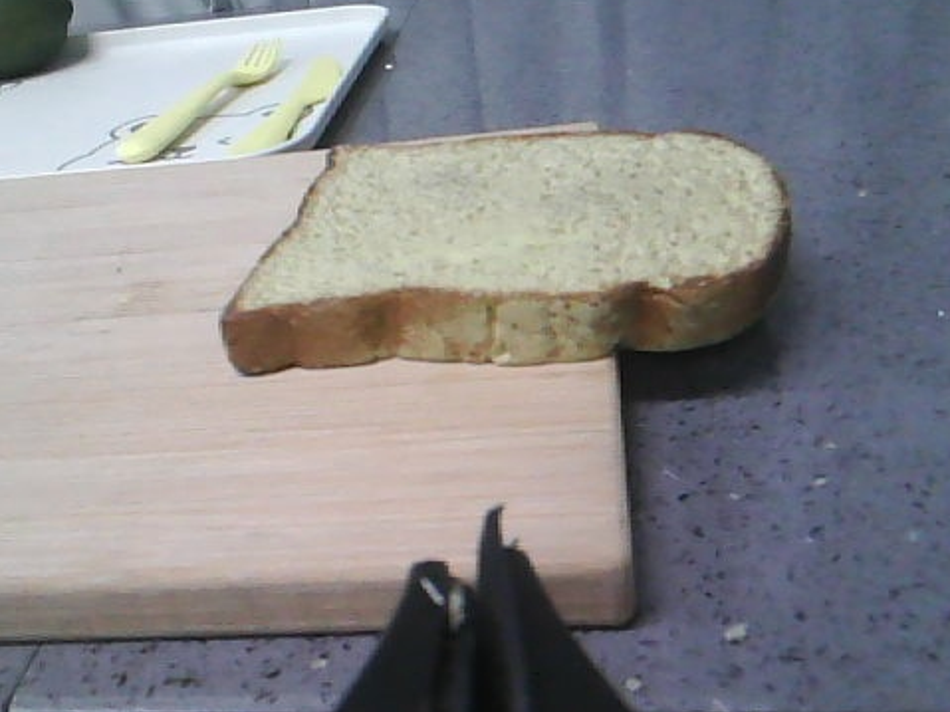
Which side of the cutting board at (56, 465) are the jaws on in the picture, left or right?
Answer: right
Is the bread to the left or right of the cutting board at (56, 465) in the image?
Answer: right
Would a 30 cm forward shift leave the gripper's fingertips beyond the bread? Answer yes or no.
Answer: yes
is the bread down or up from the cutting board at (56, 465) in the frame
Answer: up
